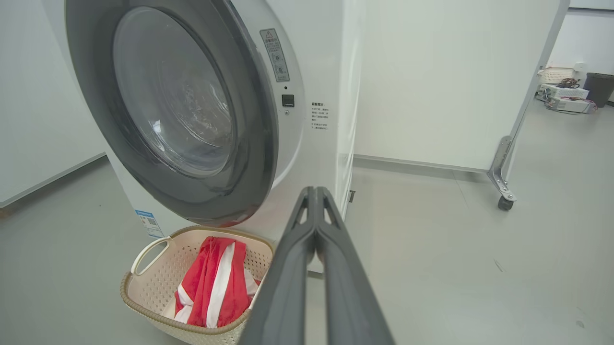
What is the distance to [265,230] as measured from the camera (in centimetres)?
58.1

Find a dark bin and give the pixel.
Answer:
(597, 89)

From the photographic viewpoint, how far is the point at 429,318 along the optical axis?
1.773 feet

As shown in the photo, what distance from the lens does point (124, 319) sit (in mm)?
548

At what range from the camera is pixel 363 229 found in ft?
2.633

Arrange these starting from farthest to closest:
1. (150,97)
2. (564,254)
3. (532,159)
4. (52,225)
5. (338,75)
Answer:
(532,159), (52,225), (564,254), (150,97), (338,75)

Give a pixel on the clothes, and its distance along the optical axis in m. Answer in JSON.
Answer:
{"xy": [211, 288], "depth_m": 0.487}

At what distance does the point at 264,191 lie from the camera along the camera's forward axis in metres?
0.424

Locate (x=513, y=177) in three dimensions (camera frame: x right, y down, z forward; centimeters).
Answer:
(95.8, -6.2, 104.8)

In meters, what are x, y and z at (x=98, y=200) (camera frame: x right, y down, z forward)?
(-0.885, 0.039, 0.977)

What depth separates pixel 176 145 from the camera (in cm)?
53.2

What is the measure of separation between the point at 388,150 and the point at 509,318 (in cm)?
71.9

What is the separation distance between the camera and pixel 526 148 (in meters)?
1.320

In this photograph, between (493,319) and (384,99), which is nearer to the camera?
(493,319)

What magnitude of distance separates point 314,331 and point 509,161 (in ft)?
3.262

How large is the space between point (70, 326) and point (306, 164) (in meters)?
0.683

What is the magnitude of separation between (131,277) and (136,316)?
16.1cm

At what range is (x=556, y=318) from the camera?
0.513 m

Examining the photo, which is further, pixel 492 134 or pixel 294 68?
pixel 492 134
